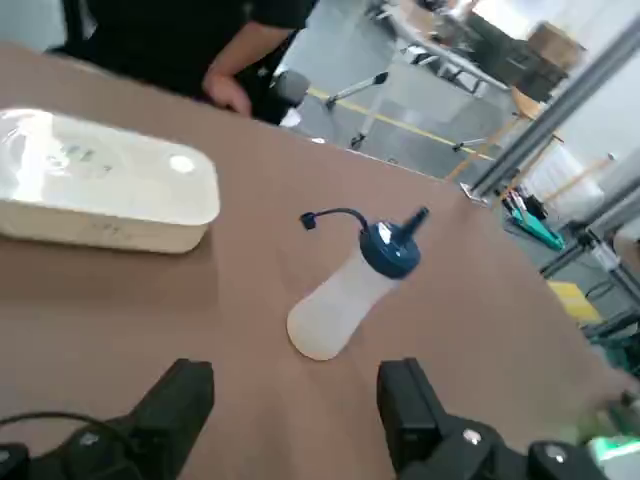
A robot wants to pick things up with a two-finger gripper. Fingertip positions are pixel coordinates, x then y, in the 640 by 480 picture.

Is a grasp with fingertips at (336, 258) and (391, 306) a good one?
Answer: No

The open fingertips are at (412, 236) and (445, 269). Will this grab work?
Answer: No

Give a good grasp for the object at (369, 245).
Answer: [[378, 210], [432, 255]]

